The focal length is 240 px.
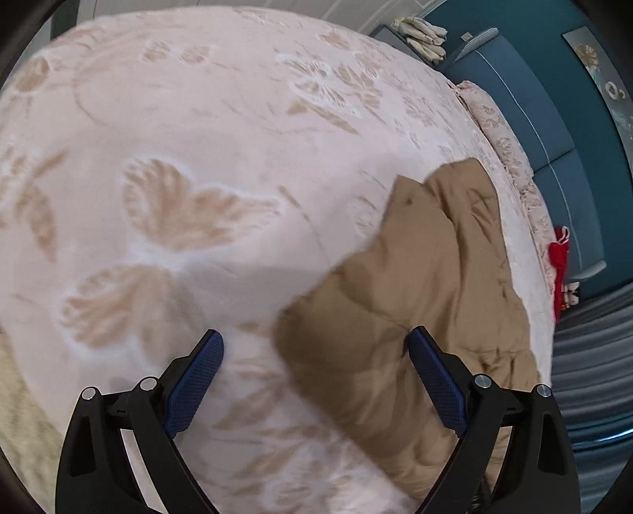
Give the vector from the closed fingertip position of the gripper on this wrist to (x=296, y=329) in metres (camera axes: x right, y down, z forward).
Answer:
(-0.011, -0.002, -0.009)

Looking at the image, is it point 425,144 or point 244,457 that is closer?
point 244,457

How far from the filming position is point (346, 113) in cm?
22.3

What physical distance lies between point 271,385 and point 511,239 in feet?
2.347

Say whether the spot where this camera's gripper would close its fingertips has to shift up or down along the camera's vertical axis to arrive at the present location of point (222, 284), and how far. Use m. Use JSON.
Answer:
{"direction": "up", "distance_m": 0.026}

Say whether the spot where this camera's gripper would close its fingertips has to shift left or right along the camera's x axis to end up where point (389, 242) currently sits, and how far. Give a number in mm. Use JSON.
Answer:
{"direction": "right", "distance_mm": 43}

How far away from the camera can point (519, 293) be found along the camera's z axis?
45.3 cm

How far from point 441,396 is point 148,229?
14.6 centimetres

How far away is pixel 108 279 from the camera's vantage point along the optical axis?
0.080 meters

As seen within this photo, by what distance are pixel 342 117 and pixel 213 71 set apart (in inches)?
5.30

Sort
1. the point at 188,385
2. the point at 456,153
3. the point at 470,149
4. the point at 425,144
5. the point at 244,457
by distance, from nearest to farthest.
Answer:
1. the point at 188,385
2. the point at 244,457
3. the point at 425,144
4. the point at 456,153
5. the point at 470,149

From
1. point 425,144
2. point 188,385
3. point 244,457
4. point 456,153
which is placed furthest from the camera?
point 456,153

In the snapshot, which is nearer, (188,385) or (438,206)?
(188,385)

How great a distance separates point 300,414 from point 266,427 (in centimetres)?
2.1

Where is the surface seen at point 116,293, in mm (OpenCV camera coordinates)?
(-89, 13, 81)

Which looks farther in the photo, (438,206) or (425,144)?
(425,144)

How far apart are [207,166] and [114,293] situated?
8.5 centimetres

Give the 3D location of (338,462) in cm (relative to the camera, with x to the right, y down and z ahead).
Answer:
(1.3, 12.7, 12.1)

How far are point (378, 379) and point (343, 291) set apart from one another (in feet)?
0.166

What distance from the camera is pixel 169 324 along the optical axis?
0.304 ft

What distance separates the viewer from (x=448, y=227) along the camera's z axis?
166mm

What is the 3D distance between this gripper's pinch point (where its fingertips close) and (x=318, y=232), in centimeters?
6.2

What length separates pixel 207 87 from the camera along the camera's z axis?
0.441 ft

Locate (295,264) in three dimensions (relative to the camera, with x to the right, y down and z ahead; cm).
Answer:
(-1.3, 0.0, 14.1)

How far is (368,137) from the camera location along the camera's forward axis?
230mm

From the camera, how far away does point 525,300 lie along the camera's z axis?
485 mm

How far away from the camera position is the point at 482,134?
88.1 centimetres
